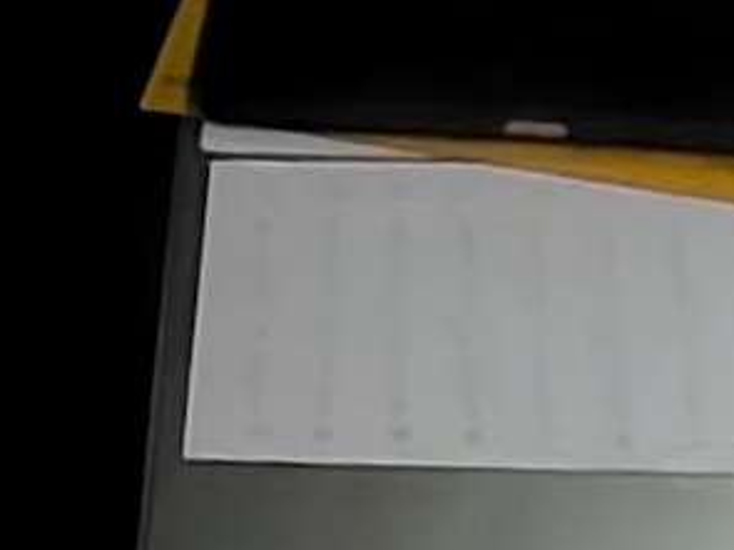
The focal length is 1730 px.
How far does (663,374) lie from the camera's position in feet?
1.473

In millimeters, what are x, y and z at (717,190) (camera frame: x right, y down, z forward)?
(95, -23, 483)

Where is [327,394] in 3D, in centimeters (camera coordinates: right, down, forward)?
(-1.0, 3.0, 44.1)

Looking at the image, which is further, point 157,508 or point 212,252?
point 212,252

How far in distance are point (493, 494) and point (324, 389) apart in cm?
5.0

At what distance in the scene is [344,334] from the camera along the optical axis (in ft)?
1.493

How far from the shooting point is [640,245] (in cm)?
47.5

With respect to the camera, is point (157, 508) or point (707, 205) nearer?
point (157, 508)

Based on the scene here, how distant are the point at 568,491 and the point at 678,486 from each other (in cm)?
2.6

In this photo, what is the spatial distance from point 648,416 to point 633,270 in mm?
46

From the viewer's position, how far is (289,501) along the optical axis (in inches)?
16.78

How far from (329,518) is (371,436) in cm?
2.6

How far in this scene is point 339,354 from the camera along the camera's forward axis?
17.70 inches

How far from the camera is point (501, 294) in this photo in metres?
0.464

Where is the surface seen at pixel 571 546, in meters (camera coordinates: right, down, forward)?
(0.048, 0.064, 0.419)

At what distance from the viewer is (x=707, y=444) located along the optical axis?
1.440 feet

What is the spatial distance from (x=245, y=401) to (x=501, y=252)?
8.5cm

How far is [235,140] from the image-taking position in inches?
19.54

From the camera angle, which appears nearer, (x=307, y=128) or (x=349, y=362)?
(x=349, y=362)

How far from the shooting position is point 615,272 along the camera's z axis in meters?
0.470

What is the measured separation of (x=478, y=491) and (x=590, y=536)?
0.095ft
